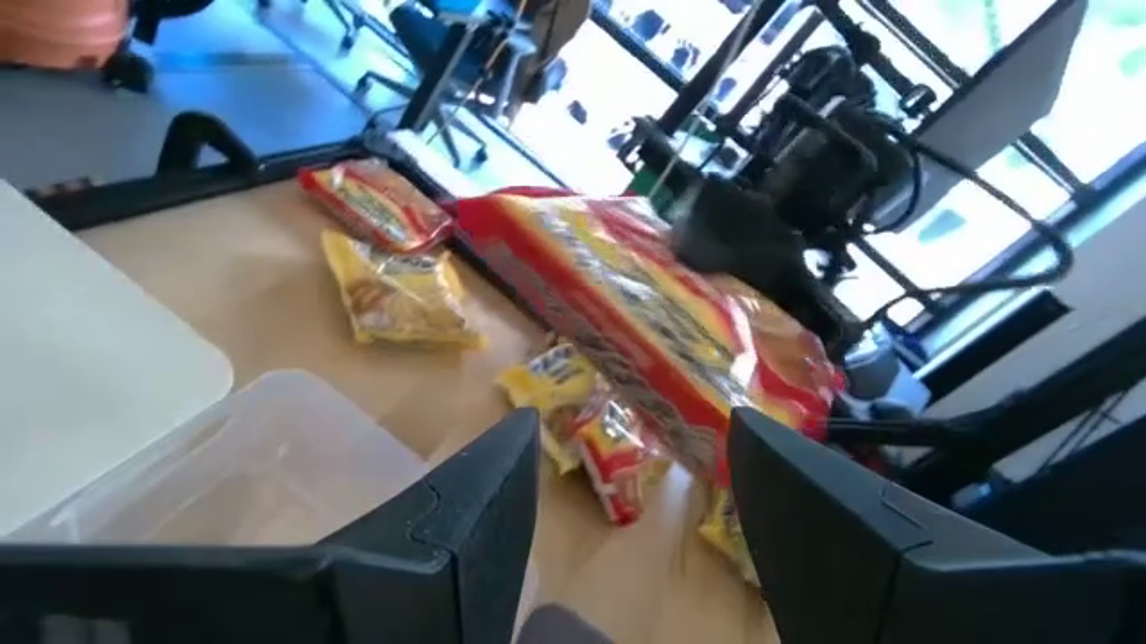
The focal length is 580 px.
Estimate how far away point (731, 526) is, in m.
0.59
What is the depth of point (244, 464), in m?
0.36
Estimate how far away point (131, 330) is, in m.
0.31
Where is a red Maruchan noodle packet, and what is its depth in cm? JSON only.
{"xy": [367, 195], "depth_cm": 59.3}
